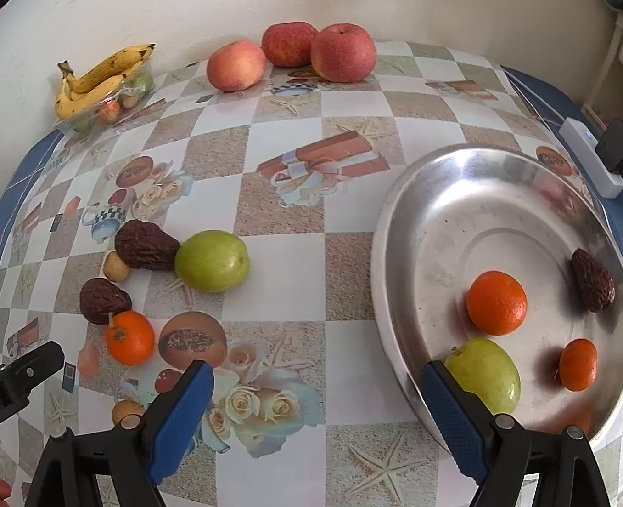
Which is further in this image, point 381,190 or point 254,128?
point 254,128

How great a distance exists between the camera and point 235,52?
257 millimetres

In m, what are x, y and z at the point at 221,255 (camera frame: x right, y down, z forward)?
(-0.051, 0.000, 0.156)

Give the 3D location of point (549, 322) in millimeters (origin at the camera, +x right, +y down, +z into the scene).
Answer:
(174, 44, 146)

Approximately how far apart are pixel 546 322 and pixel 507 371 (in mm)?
83

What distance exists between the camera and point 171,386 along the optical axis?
0.152 meters

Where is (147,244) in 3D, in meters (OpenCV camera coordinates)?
(-0.115, -0.009, 0.175)

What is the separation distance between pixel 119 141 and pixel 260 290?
11.93 inches

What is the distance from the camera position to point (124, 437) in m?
0.055

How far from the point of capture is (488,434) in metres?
0.057

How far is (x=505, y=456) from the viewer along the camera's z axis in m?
0.047

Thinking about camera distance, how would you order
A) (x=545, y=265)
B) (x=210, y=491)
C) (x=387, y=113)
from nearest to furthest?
(x=210, y=491) < (x=545, y=265) < (x=387, y=113)

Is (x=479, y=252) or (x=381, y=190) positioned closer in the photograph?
(x=479, y=252)

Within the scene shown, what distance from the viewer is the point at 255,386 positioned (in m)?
0.149

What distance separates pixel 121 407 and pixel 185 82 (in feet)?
1.423

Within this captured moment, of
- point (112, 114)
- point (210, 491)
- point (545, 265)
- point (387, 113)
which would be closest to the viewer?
point (210, 491)

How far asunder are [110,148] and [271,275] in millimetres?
307

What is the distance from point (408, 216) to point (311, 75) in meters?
0.252

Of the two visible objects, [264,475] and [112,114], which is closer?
[264,475]

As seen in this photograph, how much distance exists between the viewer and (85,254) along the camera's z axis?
21.3 centimetres

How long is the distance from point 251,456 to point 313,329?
86 millimetres

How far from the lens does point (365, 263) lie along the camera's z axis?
18.0cm

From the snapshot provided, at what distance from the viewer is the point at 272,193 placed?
0.213 meters
